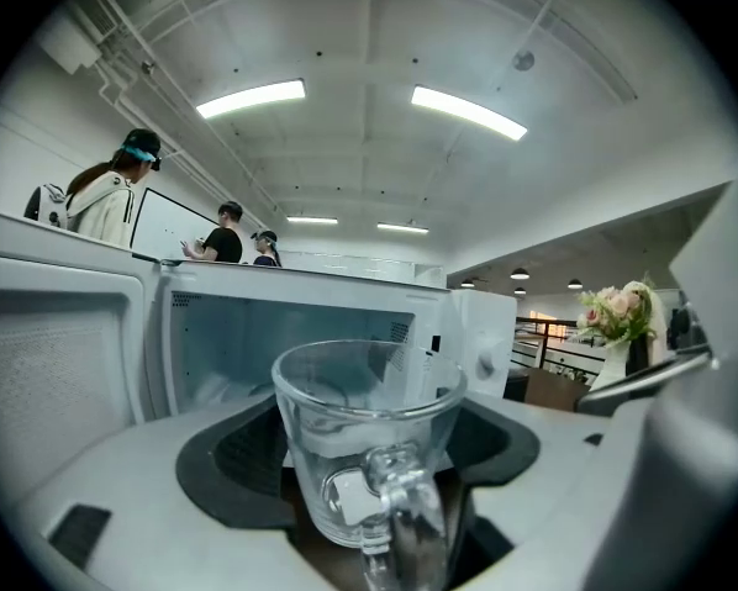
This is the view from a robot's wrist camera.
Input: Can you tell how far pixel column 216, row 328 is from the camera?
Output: 0.9 feet.
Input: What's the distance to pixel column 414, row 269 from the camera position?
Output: 18.3 feet.
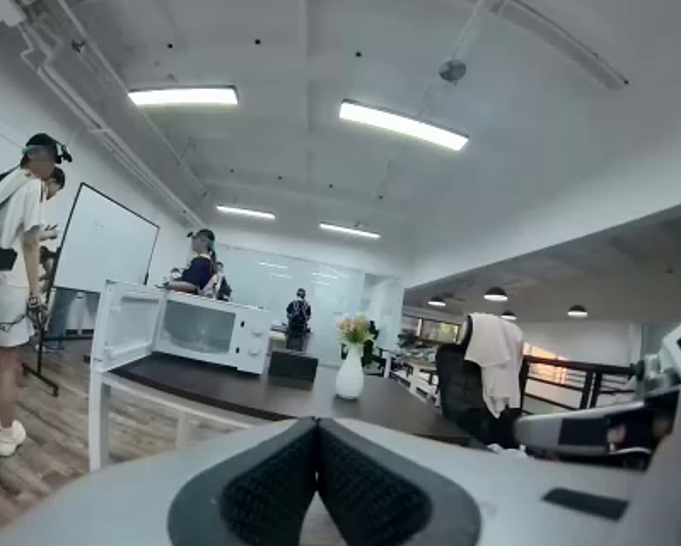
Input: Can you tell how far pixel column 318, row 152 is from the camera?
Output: 14.5 feet.
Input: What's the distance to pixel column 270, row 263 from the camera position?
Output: 19.9 feet.
